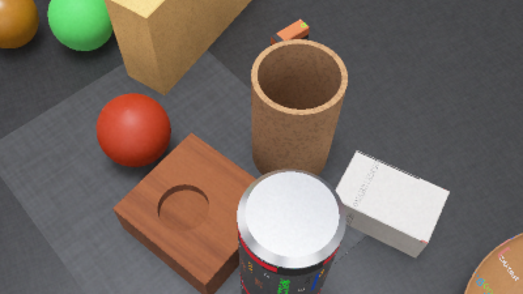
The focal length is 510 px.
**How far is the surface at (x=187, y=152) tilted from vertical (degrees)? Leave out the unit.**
90

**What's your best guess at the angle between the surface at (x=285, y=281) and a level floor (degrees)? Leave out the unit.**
90

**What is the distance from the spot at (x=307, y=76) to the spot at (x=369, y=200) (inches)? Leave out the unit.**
3.9

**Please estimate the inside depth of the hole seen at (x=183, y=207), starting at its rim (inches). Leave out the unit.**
0.3

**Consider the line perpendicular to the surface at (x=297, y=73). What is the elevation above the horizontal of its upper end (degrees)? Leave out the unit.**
0

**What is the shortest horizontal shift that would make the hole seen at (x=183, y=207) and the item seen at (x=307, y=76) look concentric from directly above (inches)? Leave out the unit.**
4.0

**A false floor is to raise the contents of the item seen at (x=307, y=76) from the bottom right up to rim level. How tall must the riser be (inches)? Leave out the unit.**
3.6

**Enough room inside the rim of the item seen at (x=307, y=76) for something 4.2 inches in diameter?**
nope

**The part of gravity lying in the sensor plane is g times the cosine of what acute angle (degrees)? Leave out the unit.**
58

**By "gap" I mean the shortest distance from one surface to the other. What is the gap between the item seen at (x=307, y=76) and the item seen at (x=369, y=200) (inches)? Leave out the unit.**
0.7

